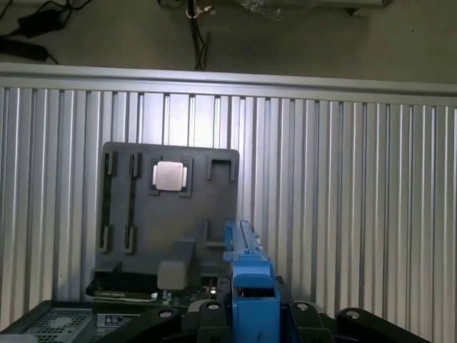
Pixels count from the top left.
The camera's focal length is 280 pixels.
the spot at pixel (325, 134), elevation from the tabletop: 0.0 centimetres
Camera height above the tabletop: 43.7 centimetres
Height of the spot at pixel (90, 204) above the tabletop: 0.0 centimetres
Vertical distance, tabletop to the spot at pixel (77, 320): 3.9 centimetres
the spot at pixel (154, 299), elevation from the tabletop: 7.6 centimetres
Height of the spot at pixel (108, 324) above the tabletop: 1.8 centimetres
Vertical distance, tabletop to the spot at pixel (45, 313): 2.8 centimetres
